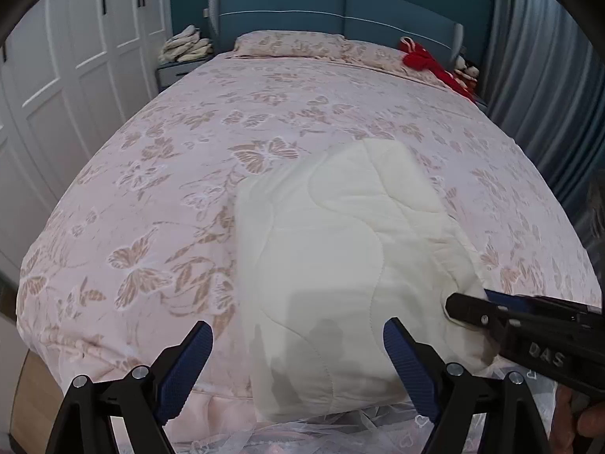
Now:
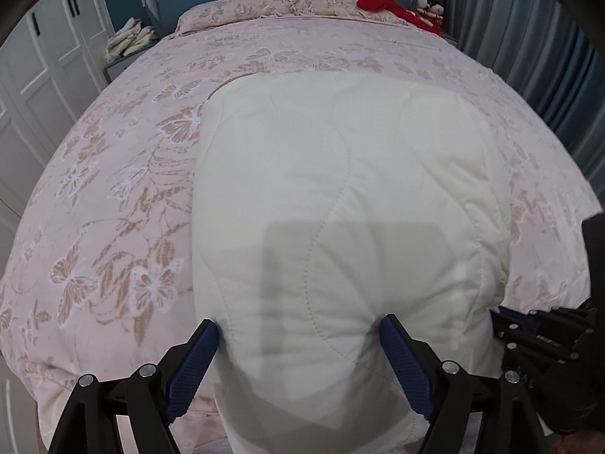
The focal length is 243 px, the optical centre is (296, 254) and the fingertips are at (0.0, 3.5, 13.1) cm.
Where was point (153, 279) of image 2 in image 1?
[234, 287]
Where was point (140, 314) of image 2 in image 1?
[220, 313]
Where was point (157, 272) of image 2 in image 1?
[239, 281]
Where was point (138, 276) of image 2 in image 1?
[219, 281]
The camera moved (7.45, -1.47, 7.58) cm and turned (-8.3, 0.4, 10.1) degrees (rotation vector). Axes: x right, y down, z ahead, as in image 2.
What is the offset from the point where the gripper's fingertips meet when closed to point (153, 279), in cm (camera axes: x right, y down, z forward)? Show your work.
Match in image 1: (234, 287)
Lens distortion: too large to triangulate
Depth by eye ≈ 21.6 cm
Right of the camera ≈ -14.7 cm
Down from the camera ≈ 2.6 cm
From the fingertips = (right, down, depth) − fingertips = (-14.7, 2.6, 21.6) − (0.0, 3.5, 13.1) = (-14.7, -0.9, 8.5) cm
Would the fingertips close on that exact spot? no
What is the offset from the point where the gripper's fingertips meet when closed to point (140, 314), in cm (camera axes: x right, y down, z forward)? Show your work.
Match in image 1: (220, 313)
Lens distortion: too large to triangulate
Depth by eye ≈ 19.9 cm
Right of the camera ≈ -15.5 cm
Down from the camera ≈ 6.0 cm
From the fingertips = (right, down, depth) − fingertips = (-15.5, 6.0, 19.9) − (0.0, 3.5, 13.1) = (-15.5, 2.5, 6.8) cm
Would the fingertips close on that exact spot? no
